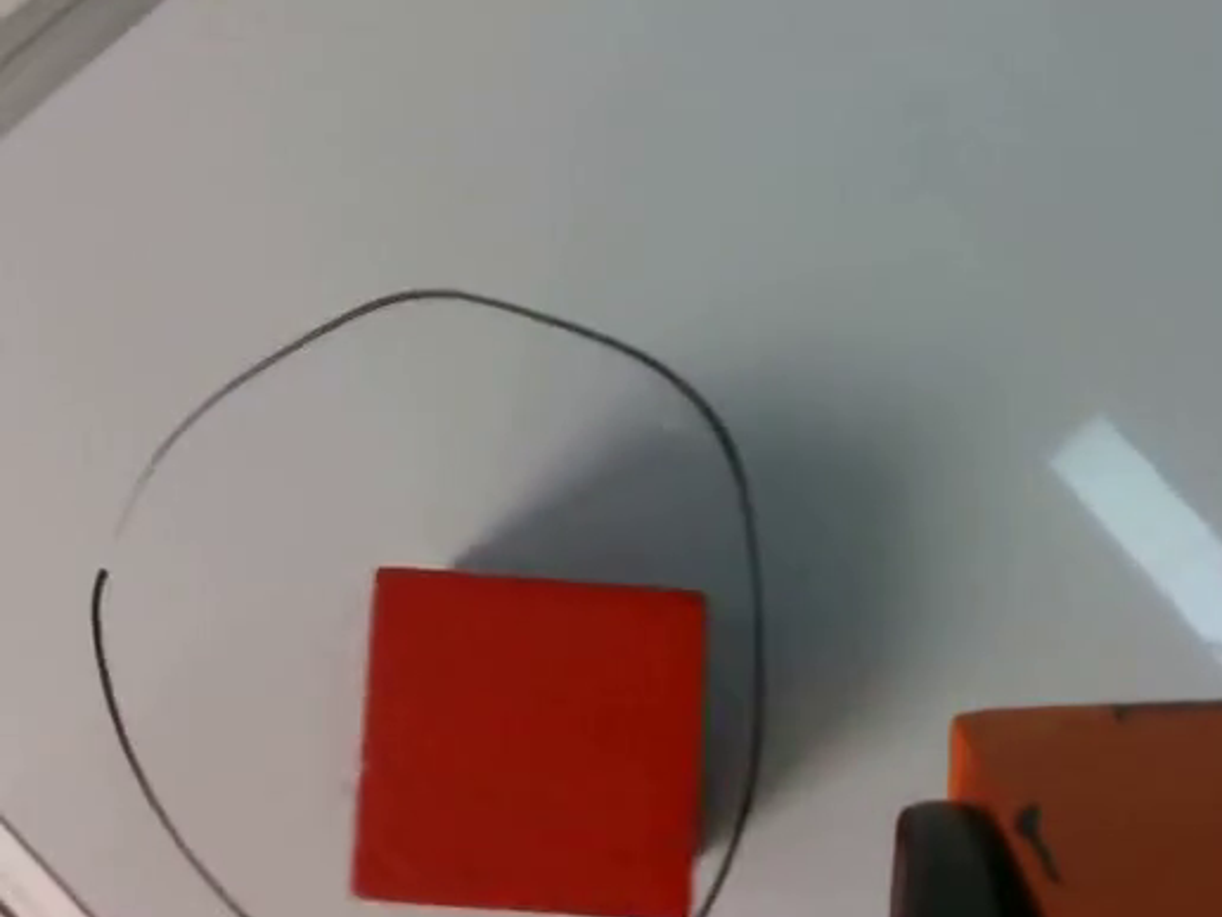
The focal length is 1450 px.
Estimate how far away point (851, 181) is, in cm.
28.0
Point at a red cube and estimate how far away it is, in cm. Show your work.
Pixel: (534, 704)
Edge pixels: (365, 732), (698, 757)
Size in pixels = sqrt((698 - 365)^2 + (757 - 732)^2) = 334 px
Actual size: about 4.8 cm
Depth = focal length * actual size / size in pixels = 1450 * 4.8 / 334 = 20.8 cm
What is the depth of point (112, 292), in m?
0.27
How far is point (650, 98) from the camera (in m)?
0.28
